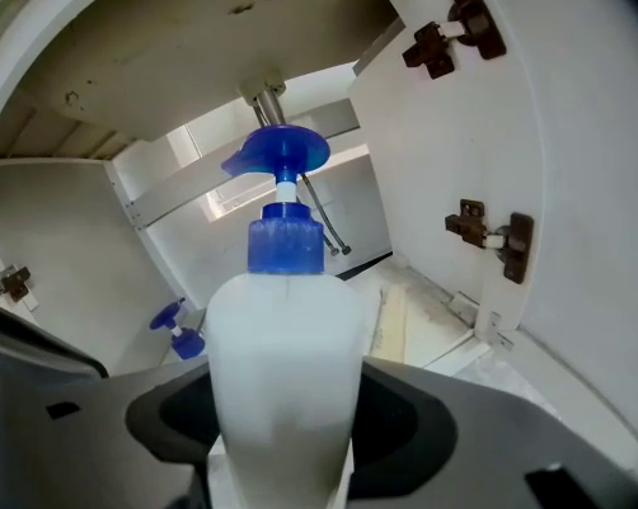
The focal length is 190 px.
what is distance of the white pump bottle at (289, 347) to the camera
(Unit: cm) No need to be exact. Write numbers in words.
Six centimetres

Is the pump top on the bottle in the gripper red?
No, it's blue.

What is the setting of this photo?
It looks like the inside of an open white cabinet under a sink.

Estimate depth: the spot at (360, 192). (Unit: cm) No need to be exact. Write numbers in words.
Fifty-seven centimetres

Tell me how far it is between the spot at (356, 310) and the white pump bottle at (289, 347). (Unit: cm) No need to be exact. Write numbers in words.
Three centimetres

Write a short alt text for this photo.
Gripper holding a pump bottle by an open cabinet

